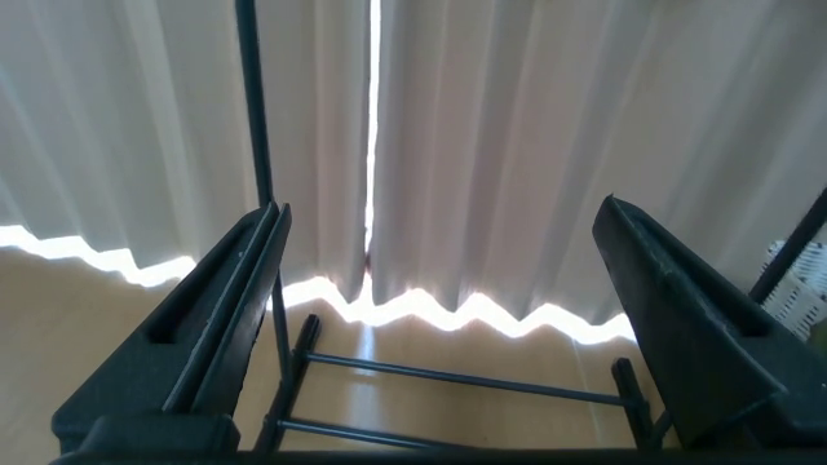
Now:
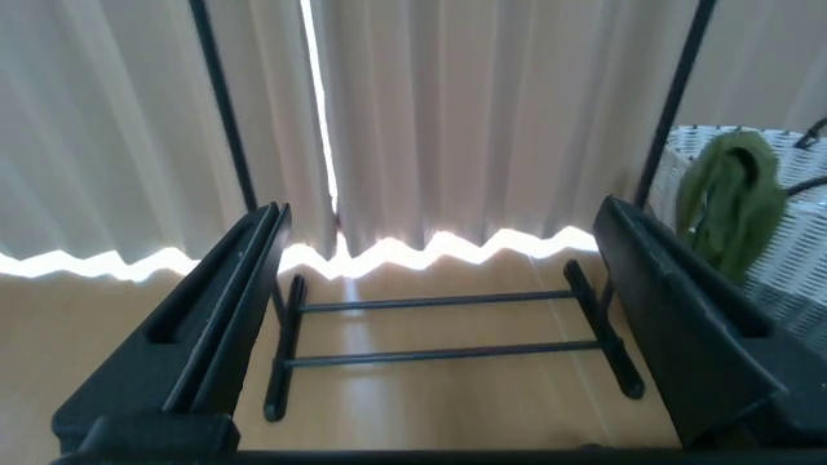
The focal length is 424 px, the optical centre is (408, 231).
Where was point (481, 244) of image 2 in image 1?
[521, 317]
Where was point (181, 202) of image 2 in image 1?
[207, 210]
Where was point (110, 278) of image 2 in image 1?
[120, 277]
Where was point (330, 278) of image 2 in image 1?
[347, 321]
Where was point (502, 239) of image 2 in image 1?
[545, 315]
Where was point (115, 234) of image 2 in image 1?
[131, 231]
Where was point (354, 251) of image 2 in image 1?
[379, 297]
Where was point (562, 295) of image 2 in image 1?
[608, 400]
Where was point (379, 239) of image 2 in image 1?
[408, 289]
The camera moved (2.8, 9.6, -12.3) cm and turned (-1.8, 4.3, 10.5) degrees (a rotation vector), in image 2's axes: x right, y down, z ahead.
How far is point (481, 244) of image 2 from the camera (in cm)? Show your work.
In image 1: (521, 317)
Lens distortion: small
Without the rotation = (521, 317) rotated by (1.8, -4.3, -10.5) degrees = (499, 283)
Parallax in y = 283 - 244 = 39 px
Pixels from centre = 283 - 231 = 52 px
Depth = (focal length * move down - pixels from centre * move ahead) / parallax = (424 * 9.6 - 52 * (-12.3)) / 39 = (4070.4 - (-639.6)) / 39 = 4710 / 39 = 120.8 cm
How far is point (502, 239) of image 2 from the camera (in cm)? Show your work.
In image 1: (545, 315)
Lens distortion: small
Without the rotation = (545, 315) rotated by (1.8, -4.3, -10.5) degrees = (522, 277)
Parallax in y = 277 - 239 = 38 px
Pixels from centre = 277 - 231 = 46 px
Depth = (focal length * move down - pixels from centre * move ahead) / parallax = (424 * 9.6 - 46 * (-12.3)) / 38 = (4070.4 - (-565.8)) / 38 = 4636.2 / 38 = 122.0 cm
